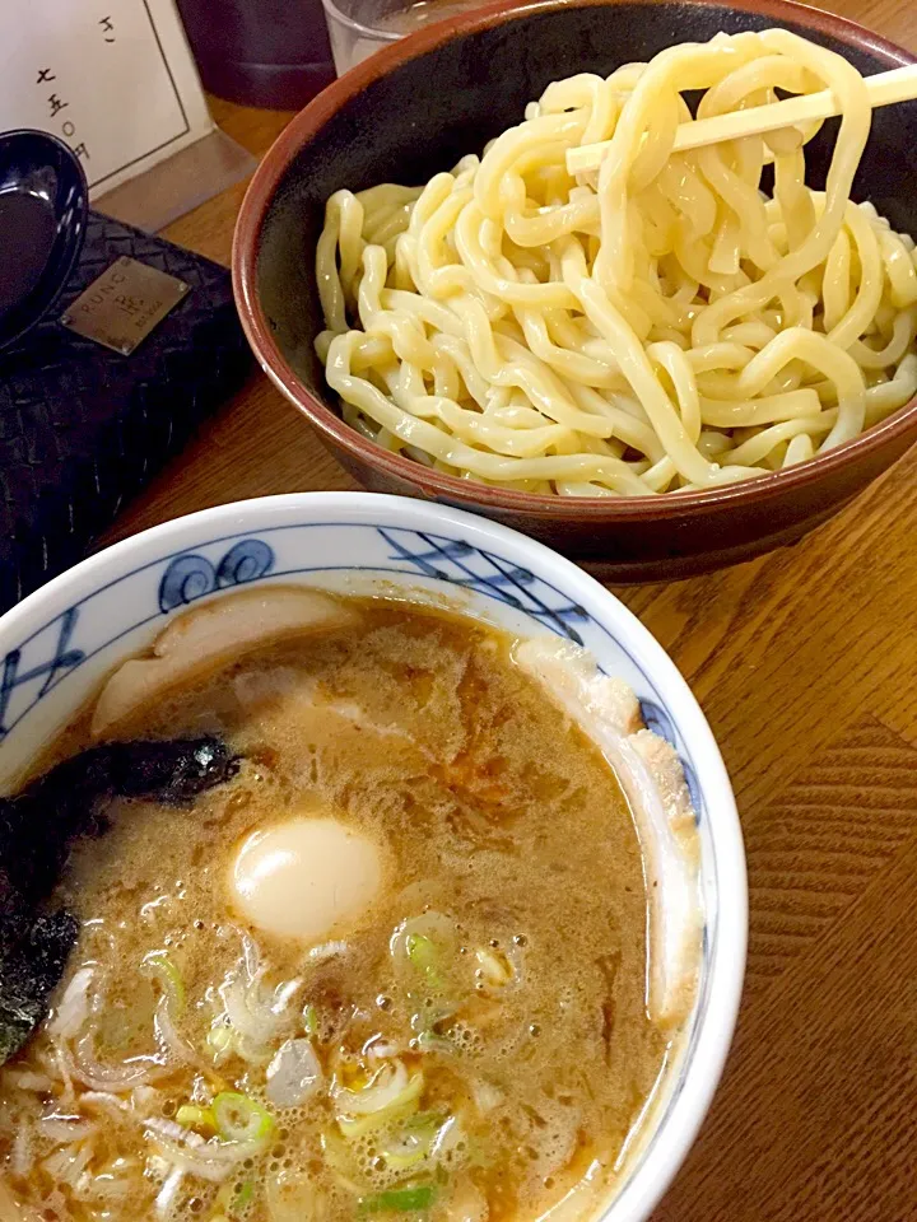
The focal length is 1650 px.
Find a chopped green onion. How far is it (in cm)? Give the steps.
Position in the image: (383, 1113)
Endpoints: (343, 1134), (423, 1087)
Size in the image = √((423 - 343)² + (1134 - 1087)²) = 93 px
Physical size ≈ 2.1 cm
Distance from the camera = focal length × physical size / size in the image = 1650 × 2.1 / 93 = 37.3 cm
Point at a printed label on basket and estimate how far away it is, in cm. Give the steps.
Position in the image: (125, 304)
Endpoints: (71, 330), (182, 280)
Size in the image = √((182 - 71)² + (330 - 280)²) = 122 px
Physical size ≈ 4.0 cm
Distance from the camera = focal length × physical size / size in the image = 1650 × 4.0 / 122 = 54.1 cm
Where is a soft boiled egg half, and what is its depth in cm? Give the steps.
Position in the image: (306, 877)
Endpoints: (229, 887), (381, 867)
Size in the image = √((381 - 229)² + (887 - 867)²) = 153 px
Physical size ≈ 3.8 cm
Distance from the camera = focal length × physical size / size in the image = 1650 × 3.8 / 153 = 41.0 cm
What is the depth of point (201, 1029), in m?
0.390
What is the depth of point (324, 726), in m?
0.429
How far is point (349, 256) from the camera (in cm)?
49.8
